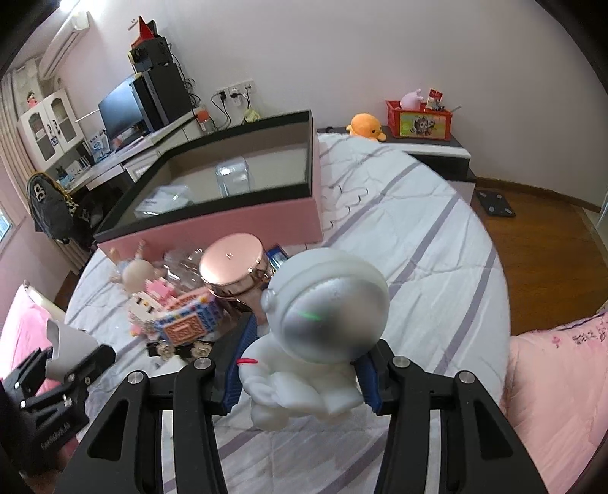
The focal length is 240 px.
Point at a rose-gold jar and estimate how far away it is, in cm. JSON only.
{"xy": [235, 268], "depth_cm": 13.6}
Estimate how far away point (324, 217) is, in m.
0.222
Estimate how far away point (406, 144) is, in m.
0.934
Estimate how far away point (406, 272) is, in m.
0.164
